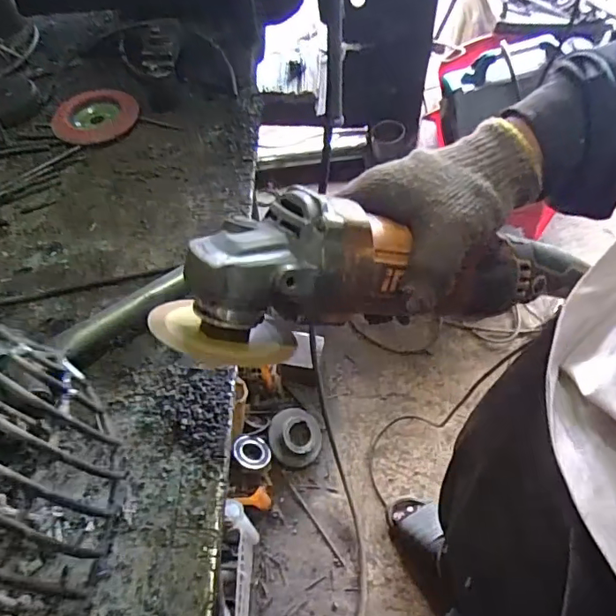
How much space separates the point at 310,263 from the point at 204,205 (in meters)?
0.264

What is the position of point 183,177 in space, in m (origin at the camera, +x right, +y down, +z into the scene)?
(-0.127, -0.133, 0.519)

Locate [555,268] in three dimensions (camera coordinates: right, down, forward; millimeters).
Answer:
(192, -30, 395)

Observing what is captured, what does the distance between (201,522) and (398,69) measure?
137.2 centimetres

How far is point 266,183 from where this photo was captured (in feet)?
5.719

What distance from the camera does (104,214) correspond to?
498 mm

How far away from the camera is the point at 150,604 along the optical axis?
0.992 feet

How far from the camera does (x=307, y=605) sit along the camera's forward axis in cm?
107.1

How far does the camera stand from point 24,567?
31.6 cm

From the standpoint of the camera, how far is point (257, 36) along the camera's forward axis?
23.72 inches

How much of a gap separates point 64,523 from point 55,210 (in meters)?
0.307

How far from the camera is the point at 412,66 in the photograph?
140.7 cm

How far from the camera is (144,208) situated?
50.2 cm

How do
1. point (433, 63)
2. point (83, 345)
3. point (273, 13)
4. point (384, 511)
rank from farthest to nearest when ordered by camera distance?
point (433, 63)
point (384, 511)
point (273, 13)
point (83, 345)

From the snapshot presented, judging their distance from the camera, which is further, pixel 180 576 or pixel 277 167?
pixel 277 167

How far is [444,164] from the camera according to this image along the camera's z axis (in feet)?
1.019

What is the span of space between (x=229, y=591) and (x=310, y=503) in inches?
11.65

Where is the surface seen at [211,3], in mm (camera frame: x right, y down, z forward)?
(-109, -344, 574)

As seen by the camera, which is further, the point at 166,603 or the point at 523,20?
the point at 523,20

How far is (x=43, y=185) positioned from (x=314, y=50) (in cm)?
119.8

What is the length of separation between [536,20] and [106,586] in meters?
1.633

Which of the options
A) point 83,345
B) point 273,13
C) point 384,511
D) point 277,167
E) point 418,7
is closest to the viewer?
point 83,345

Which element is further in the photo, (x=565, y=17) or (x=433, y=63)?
(x=433, y=63)
